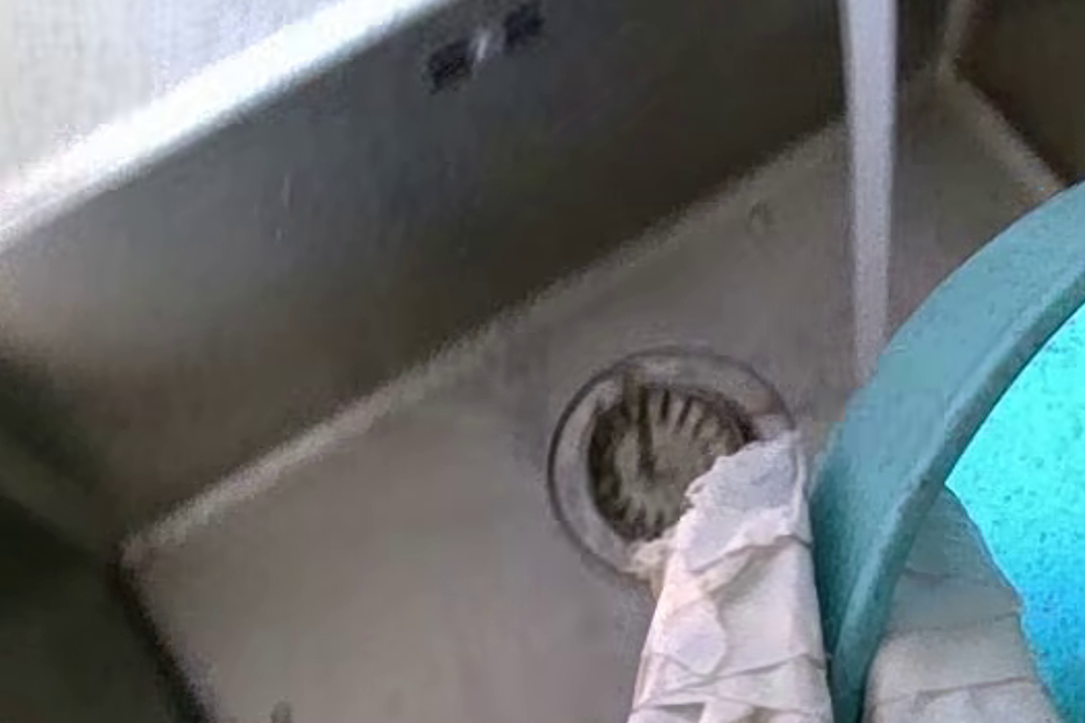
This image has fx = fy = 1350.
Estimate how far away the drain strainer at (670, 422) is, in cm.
63.7
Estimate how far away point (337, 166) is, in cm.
49.1
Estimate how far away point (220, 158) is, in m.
0.455
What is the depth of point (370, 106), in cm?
47.8
